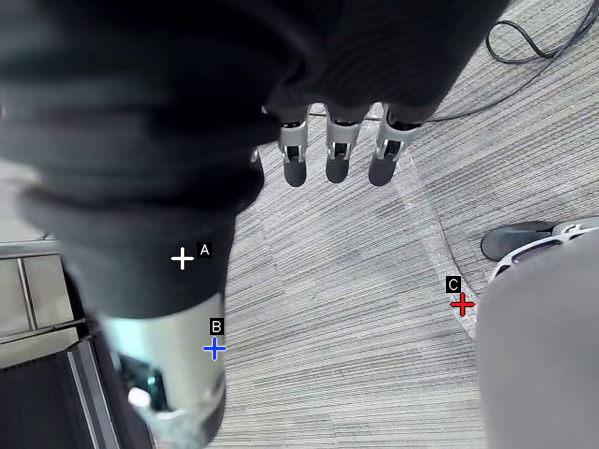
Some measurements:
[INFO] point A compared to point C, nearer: point A
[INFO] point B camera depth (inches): 3
